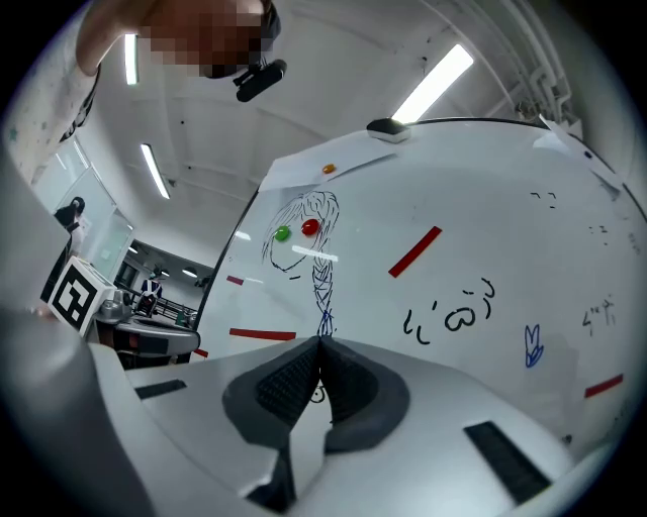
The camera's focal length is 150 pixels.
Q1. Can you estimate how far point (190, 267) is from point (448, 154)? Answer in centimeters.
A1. 526.3 cm

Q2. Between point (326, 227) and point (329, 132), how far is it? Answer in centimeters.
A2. 241.8 cm

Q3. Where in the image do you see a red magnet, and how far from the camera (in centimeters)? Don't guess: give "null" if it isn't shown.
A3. (311, 227), 23.1 cm

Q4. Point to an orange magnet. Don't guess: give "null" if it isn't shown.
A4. (327, 169)

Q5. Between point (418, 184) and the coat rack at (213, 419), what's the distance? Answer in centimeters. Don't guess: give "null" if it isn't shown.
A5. null

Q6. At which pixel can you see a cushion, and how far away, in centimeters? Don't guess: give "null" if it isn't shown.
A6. null

